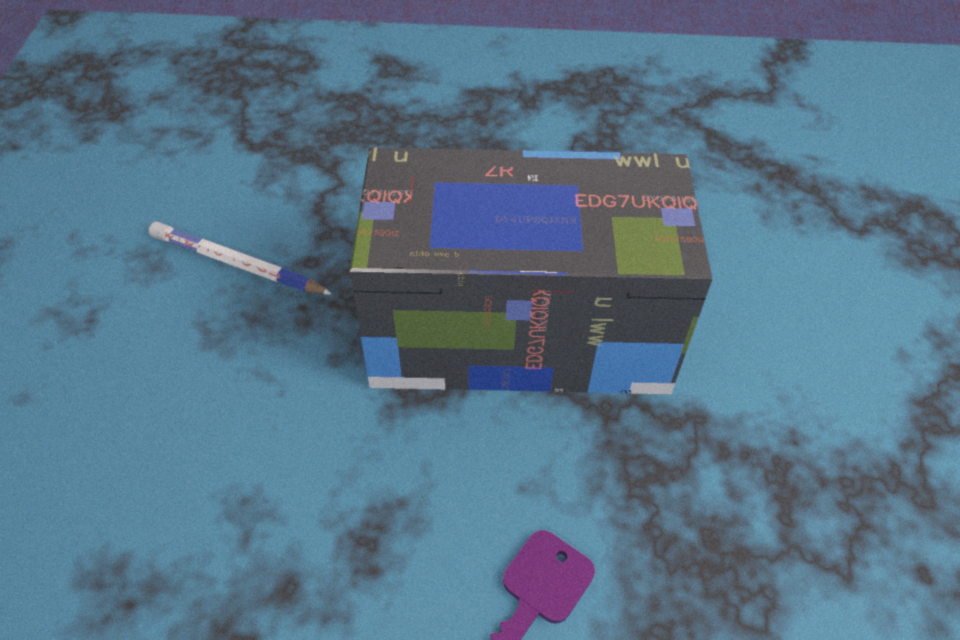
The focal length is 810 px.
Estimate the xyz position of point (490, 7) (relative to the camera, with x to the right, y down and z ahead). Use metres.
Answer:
(0.024, -0.728, 1.894)

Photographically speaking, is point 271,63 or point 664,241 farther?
point 271,63

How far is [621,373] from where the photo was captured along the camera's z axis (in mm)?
311

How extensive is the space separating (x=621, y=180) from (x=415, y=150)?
7.7 centimetres

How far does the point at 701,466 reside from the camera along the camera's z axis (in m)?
0.304

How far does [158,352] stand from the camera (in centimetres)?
33.3

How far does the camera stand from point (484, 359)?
1.003 feet

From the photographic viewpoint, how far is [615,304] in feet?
0.914

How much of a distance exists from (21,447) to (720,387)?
27.0 cm

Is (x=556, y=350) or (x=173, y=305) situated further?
(x=173, y=305)

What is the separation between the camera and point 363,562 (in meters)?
0.280

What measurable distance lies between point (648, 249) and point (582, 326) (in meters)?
0.036

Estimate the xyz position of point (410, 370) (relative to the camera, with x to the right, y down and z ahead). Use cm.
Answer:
(-2.7, 1.9, 31.2)

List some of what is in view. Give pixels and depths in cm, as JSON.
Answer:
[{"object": "box", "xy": [527, 270], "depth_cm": 26.8}]

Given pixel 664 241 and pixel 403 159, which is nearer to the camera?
pixel 664 241

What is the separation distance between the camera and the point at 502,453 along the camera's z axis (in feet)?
1.004

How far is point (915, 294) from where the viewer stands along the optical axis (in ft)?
1.170

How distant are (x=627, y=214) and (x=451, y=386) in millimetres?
96
